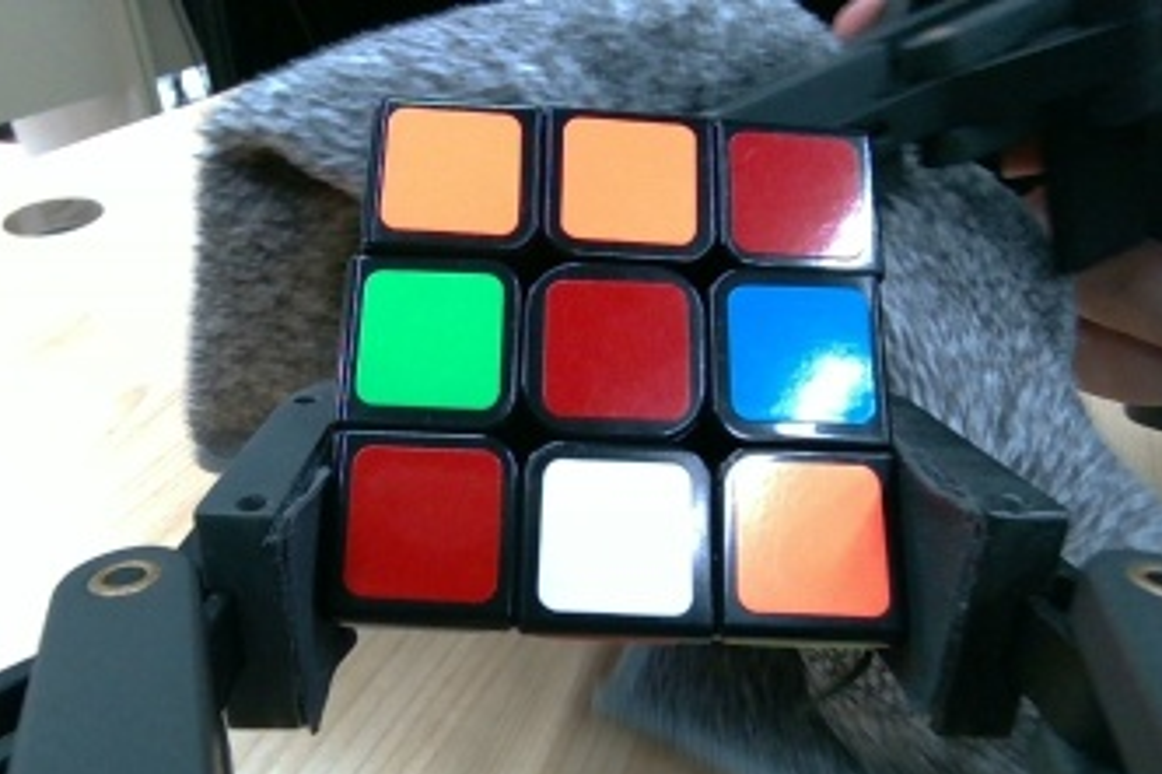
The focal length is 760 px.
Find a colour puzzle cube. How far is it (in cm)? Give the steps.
Position in the image: (610, 457)
Endpoints: (341, 360), (882, 387)
Apparent size = √((882 − 341)² + (387 − 360)²) = 542 px
Real size ≈ 6.4 cm
Depth = focal length × real size ÷ apparent size = 760 × 6.4 ÷ 542 = 9.0 cm
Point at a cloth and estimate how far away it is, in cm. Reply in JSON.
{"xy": [834, 747], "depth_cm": 17.2}
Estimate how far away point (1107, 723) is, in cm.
6.1
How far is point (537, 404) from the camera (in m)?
0.087
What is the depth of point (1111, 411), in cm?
28.2
